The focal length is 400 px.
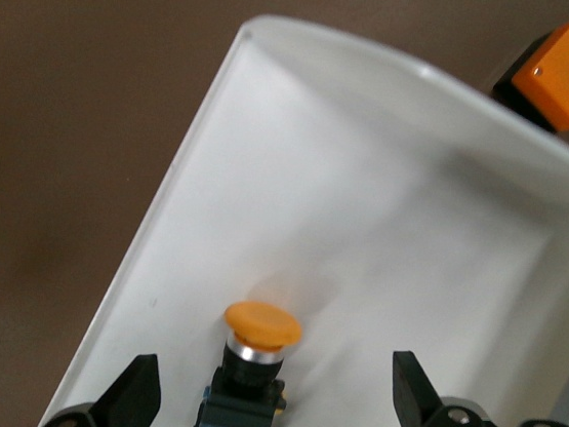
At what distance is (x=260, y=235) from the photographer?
0.217 metres

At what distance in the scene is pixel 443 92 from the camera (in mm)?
160

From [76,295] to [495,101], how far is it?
496mm

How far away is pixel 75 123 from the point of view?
408mm

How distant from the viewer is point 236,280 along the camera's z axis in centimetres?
21.9

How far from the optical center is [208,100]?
0.203 m

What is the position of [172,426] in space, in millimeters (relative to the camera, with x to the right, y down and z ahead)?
(-62, 118, 221)

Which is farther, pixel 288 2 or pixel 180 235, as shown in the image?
pixel 288 2

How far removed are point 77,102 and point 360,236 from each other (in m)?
0.337

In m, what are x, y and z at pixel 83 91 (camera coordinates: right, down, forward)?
(-0.202, -0.122, 0.406)

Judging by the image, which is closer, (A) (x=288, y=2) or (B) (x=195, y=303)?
(B) (x=195, y=303)

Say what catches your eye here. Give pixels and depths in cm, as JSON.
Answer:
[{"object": "yellow button", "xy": [247, 378], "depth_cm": 20.9}]

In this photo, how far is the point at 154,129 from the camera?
41.2 centimetres

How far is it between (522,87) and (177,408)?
0.407 metres

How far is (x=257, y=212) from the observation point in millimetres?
214

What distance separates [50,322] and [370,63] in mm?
422

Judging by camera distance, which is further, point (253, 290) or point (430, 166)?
point (253, 290)

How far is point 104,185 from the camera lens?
0.415 meters
